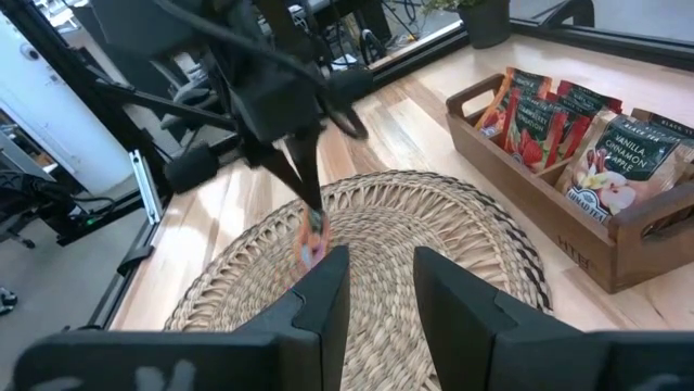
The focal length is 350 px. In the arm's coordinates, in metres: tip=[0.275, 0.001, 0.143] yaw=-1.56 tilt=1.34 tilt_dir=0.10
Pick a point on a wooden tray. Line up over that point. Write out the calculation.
Wooden tray: pixel (564, 235)
Going straight down, the gripper lands: below the picture
Error right in the picture ≈ 0.099 m
Error up in the picture ≈ 0.109 m
Picture right, in the arm's axes = (cos(yaw), sin(yaw)) = (cos(-1.56), sin(-1.56)) = (0.011, -1.000)
Picture up, in the arm's axes = (-sin(yaw), cos(yaw)) = (1.000, 0.011)
Move = error right * picture right + error up * picture up = 0.099 * (0.011, -1.000) + 0.109 * (1.000, 0.011) = (0.110, -0.098) m
Target = tip + move = (0.275, 0.001) + (0.110, -0.098) = (0.385, -0.097) m
Length of the move = sqrt(0.110^2 + (-0.098)^2) = 0.147 m
Lined up before the move (within 0.02 m)? 0.147 >= 0.02, so no
